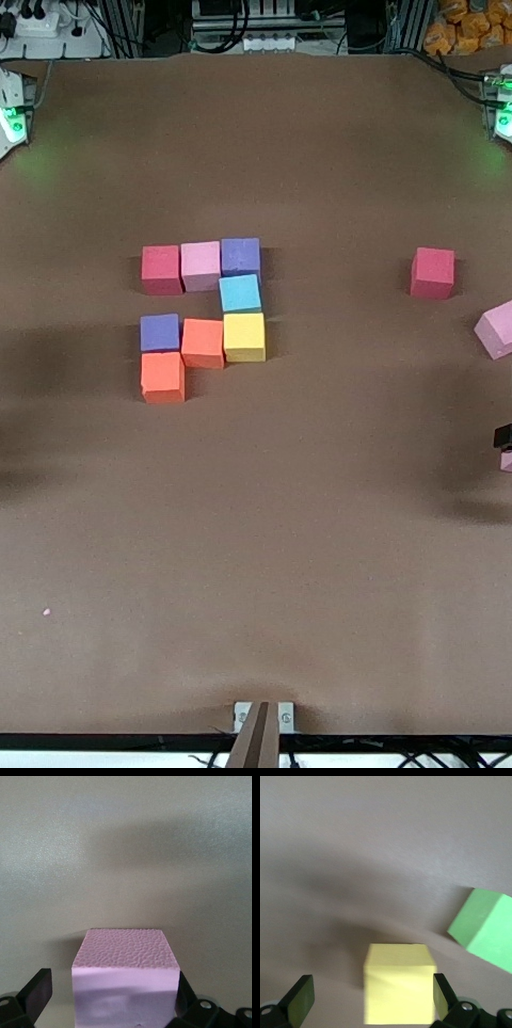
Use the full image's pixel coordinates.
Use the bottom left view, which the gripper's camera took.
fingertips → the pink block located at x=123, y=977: 5.7 cm.
